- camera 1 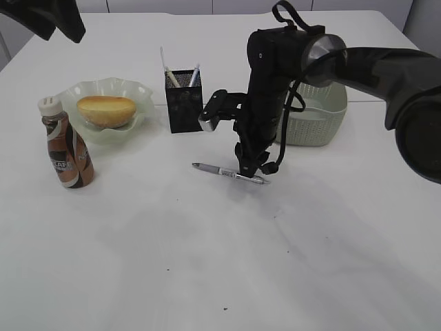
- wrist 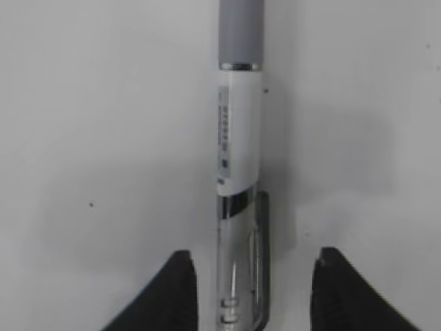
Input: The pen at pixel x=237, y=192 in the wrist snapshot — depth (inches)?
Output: 5.1in or so.
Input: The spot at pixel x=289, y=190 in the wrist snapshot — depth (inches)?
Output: Roughly 5.5in.
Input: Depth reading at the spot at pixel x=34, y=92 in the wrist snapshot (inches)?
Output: Roughly 5.4in.
